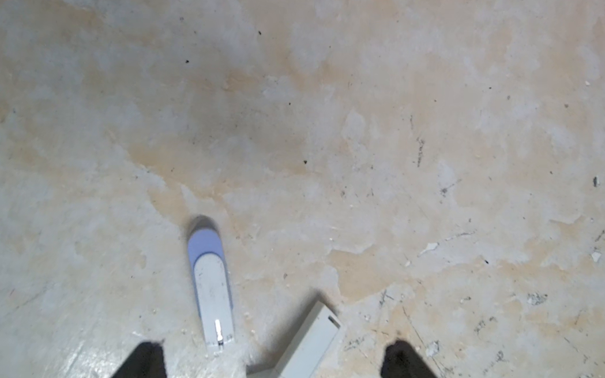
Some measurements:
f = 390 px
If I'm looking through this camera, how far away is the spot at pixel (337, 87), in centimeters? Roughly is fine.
22
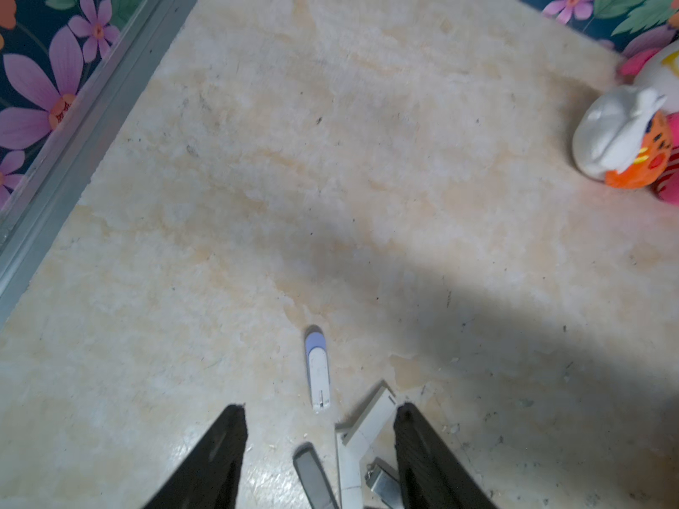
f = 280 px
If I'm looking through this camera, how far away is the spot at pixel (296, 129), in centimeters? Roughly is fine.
29
